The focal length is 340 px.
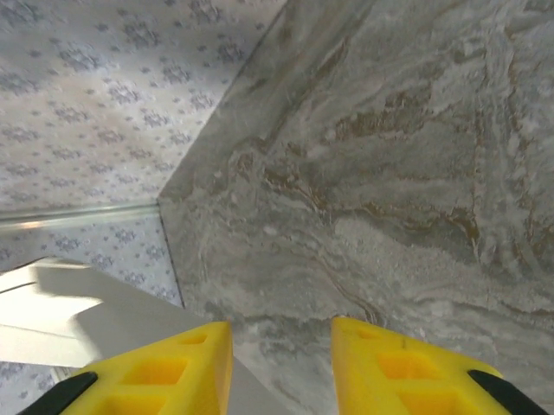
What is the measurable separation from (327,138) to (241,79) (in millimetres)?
218

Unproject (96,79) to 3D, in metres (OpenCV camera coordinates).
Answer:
(-0.254, -0.179, 0.468)

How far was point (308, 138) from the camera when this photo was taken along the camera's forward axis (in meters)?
0.442

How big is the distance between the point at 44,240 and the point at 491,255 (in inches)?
33.86

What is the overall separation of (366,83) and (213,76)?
27.6 centimetres

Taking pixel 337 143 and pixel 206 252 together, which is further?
pixel 206 252

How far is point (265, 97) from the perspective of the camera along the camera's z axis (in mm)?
502

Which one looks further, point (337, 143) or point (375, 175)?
point (337, 143)

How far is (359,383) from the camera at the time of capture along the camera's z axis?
0.065 metres

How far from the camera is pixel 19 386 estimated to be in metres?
0.646

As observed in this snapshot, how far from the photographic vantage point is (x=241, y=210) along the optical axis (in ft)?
1.931

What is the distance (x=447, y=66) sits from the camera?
0.297m

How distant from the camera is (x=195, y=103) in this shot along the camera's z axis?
0.588 meters

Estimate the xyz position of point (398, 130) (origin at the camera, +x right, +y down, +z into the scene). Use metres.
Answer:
(0.122, -0.078, 0.340)

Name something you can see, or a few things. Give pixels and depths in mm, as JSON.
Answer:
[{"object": "box", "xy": [69, 311], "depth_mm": 193}]

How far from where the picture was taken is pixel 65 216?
792 millimetres

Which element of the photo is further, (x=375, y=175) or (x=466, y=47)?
(x=375, y=175)

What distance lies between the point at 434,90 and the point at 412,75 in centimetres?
2.8
